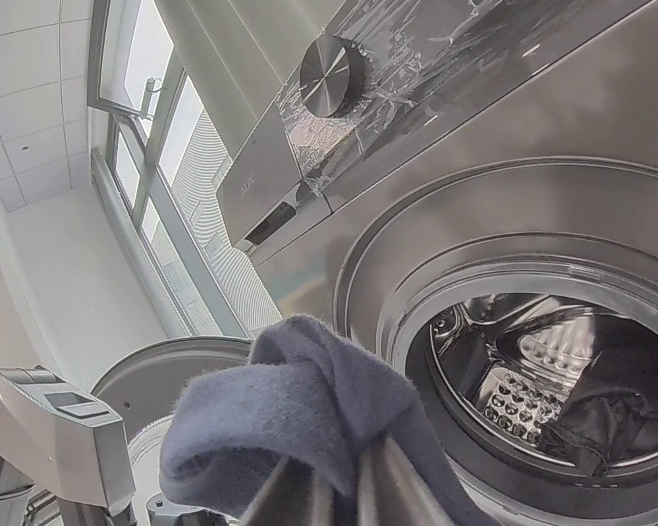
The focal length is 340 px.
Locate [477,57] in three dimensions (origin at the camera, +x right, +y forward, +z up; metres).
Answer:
(0.081, 0.157, 0.111)

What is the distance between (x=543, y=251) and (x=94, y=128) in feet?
11.982

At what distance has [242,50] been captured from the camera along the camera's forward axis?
1.004 metres

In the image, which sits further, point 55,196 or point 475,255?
point 55,196

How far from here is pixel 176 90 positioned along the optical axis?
1831 millimetres

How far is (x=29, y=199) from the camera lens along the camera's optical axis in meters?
2.819

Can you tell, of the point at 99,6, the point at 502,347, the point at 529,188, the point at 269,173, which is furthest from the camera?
the point at 99,6

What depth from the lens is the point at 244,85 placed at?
1.056 m

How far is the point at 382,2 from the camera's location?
0.180 meters

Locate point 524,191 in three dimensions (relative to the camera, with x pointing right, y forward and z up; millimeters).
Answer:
(117, 183, 41)

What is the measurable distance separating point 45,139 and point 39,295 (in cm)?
142.7

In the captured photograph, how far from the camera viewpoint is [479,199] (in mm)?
207

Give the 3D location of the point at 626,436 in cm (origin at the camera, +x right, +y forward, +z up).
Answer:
(35.2, 30.2, -21.5)

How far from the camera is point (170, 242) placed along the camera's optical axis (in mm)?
2826

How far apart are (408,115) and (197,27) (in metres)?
1.318

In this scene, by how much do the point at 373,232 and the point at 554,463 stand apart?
1.193 feet

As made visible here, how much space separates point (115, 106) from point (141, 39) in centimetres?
68.4

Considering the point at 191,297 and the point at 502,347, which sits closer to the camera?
the point at 502,347

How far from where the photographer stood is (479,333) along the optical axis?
599 mm

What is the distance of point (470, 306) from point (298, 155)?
46.1cm

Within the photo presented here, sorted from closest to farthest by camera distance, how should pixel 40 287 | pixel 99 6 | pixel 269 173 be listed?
pixel 269 173 < pixel 99 6 < pixel 40 287

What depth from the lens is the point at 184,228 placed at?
2509mm

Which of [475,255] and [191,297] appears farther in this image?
[191,297]
